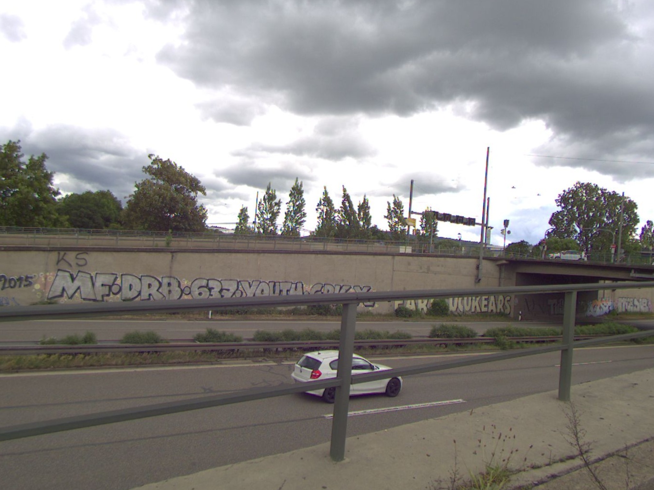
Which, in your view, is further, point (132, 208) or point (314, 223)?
point (314, 223)

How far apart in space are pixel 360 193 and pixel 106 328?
39637 millimetres

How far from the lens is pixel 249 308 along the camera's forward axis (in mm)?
36838

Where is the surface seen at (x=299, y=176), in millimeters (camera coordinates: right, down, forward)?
(-3144, -7380, 53185)

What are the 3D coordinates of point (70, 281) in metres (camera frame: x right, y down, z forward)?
(-16.66, 2.31, 29.43)

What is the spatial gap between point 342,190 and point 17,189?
41079 mm

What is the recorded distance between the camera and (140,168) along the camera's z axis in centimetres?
4268

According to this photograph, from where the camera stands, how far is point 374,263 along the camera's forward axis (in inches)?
1785

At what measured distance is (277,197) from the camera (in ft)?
191

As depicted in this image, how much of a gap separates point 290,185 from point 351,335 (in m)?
30.5

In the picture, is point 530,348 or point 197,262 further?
point 197,262

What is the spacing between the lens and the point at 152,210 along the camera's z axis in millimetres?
41015

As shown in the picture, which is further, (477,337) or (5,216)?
(5,216)

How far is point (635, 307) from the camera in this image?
265 feet

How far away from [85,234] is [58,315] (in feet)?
34.1

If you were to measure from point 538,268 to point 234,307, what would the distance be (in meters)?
38.1

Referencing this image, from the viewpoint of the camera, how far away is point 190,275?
113 feet

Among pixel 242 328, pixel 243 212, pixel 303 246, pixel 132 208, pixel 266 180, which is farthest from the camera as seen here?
pixel 266 180

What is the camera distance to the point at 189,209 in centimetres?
4328

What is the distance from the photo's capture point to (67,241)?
3497 cm

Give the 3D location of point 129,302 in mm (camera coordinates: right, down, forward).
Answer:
(-13616, 3824, 31671)

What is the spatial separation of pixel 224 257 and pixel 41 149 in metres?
17.8

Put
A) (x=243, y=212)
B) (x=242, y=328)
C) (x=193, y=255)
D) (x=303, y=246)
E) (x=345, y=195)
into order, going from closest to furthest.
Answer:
(x=242, y=328) < (x=193, y=255) < (x=303, y=246) < (x=243, y=212) < (x=345, y=195)
